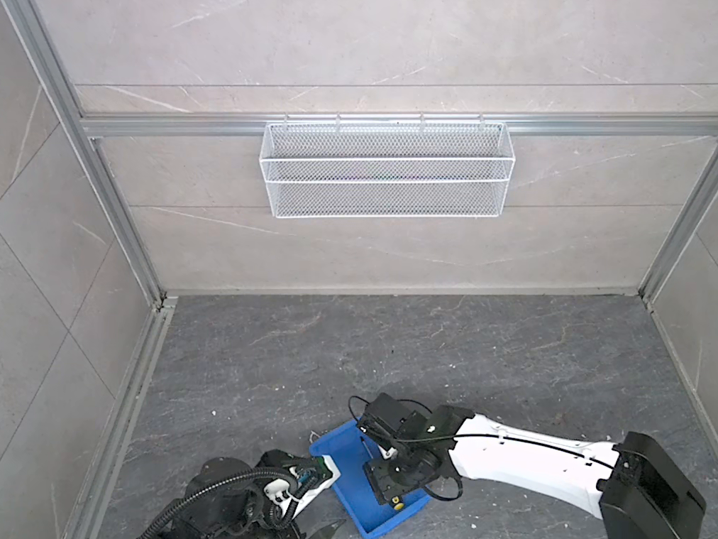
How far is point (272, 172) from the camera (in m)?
0.908
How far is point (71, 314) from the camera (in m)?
0.939
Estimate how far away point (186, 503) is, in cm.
47.7
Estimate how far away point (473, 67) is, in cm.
87.4
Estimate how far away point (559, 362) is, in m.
1.111
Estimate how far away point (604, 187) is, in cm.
106.1
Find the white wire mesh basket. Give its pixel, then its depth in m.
(454, 176), 0.959 m
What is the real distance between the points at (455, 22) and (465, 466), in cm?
68.3
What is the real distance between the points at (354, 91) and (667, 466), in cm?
75.8
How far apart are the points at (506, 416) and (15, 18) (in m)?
1.059
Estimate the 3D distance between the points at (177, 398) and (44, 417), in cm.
23.7
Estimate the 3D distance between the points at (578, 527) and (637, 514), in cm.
46.3
